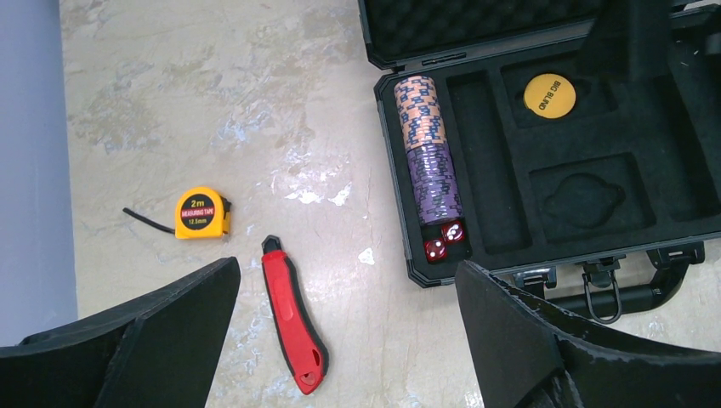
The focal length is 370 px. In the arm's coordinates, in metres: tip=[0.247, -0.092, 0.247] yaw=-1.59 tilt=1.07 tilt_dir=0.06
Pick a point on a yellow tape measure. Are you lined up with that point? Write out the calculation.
Yellow tape measure: pixel (203, 206)
Spot straight below the gripper: (389, 281)
Error right in the picture ≈ -0.198 m
Error up in the picture ≈ 0.077 m
Picture right, in the arm's axes = (cos(yaw), sin(yaw)) = (cos(-1.59), sin(-1.59)) = (-0.019, -1.000)
Picture up, in the arm's axes = (-sin(yaw), cos(yaw)) = (1.000, -0.019)
Move = error right × picture right + error up × picture up = -0.198 × (-0.019, -1.000) + 0.077 × (1.000, -0.019) = (0.081, 0.197) m
Goal = tip + move = (0.247, -0.092) + (0.081, 0.197) = (0.328, 0.105) m
Length of the move = √(0.081² + 0.197²) = 0.213 m
Lined up (within 0.02 m)? 0.213 ≥ 0.02, so no
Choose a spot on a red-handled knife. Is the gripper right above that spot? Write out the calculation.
Red-handled knife: pixel (303, 348)
Spot straight below the gripper: (389, 281)
Error right in the picture ≈ -0.082 m
Error up in the picture ≈ -0.066 m
Picture right, in the arm's axes = (cos(yaw), sin(yaw)) = (cos(-1.59), sin(-1.59)) = (-0.019, -1.000)
Picture up, in the arm's axes = (-sin(yaw), cos(yaw)) = (1.000, -0.019)
Move = error right × picture right + error up × picture up = -0.082 × (-0.019, -1.000) + (-0.066) × (1.000, -0.019) = (-0.064, 0.083) m
Goal = tip + move = (0.247, -0.092) + (-0.064, 0.083) = (0.183, -0.009) m
Length of the move = √((-0.064)² + 0.083²) = 0.105 m
Lined up (within 0.02 m)? 0.105 ≥ 0.02, so no
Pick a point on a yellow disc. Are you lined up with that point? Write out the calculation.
Yellow disc: pixel (549, 95)
Spot straight below the gripper: (389, 281)
Error right in the picture ≈ 0.160 m
Error up in the picture ≈ 0.175 m
Picture right, in the arm's axes = (cos(yaw), sin(yaw)) = (cos(-1.59), sin(-1.59)) = (-0.019, -1.000)
Picture up, in the arm's axes = (-sin(yaw), cos(yaw)) = (1.000, -0.019)
Move = error right × picture right + error up × picture up = 0.160 × (-0.019, -1.000) + 0.175 × (1.000, -0.019) = (0.172, -0.163) m
Goal = tip + move = (0.247, -0.092) + (0.172, -0.163) = (0.419, -0.255) m
Length of the move = √(0.172² + (-0.163)²) = 0.237 m
Lined up (within 0.02 m)? 0.237 ≥ 0.02, so no
